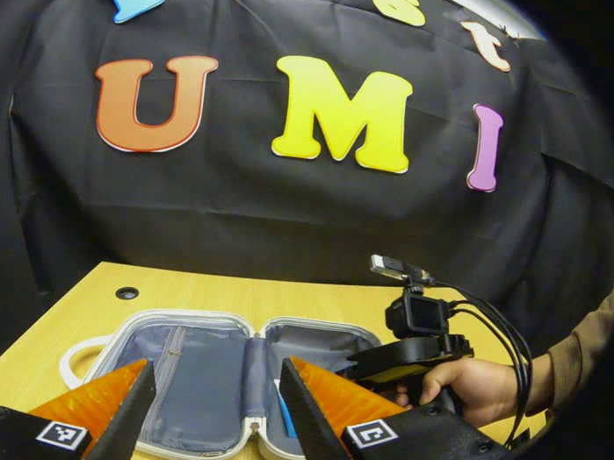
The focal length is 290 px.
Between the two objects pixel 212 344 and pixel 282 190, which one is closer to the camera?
pixel 212 344

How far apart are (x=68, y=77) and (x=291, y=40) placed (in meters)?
0.577

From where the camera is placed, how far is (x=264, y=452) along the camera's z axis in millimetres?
207

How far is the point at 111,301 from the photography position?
0.435 meters

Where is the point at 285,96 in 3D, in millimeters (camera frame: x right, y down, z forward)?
(-26, -345, 571)

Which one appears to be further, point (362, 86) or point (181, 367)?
point (362, 86)

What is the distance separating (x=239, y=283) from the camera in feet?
2.095

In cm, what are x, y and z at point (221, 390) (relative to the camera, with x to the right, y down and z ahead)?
(-9.3, 23.0, 28.5)

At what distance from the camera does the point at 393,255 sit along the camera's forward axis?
745 millimetres

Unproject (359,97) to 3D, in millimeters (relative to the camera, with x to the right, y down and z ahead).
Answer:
(150, -355, 600)

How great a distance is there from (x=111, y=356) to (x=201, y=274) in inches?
15.80

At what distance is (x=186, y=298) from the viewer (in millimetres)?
524

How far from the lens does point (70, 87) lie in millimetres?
421

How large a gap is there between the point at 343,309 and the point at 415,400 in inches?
15.87

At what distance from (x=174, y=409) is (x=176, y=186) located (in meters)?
0.517

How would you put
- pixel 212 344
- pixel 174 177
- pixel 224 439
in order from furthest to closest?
pixel 174 177 → pixel 212 344 → pixel 224 439

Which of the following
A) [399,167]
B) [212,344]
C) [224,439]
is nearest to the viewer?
[224,439]

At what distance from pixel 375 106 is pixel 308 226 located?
37.7 cm

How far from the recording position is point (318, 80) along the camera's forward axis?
22.52 inches

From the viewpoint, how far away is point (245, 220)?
2.072ft

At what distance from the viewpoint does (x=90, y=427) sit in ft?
0.167

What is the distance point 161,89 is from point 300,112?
1.082ft
